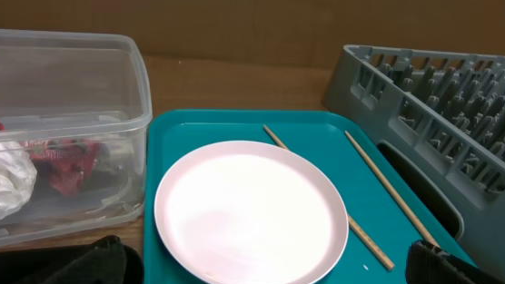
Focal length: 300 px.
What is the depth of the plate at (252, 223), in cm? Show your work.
Physical span ≈ 17.9 cm
Opposite edges: (158, 187), (343, 249)
Span in the image = √((343 − 158)² + (249 − 187)²) = 195 px
Depth = focal length × physical span ÷ span in the image = 300 × 17.9 ÷ 195 = 27.5 cm
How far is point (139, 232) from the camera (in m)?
0.261
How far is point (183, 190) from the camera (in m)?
0.295
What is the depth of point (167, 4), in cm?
50.7
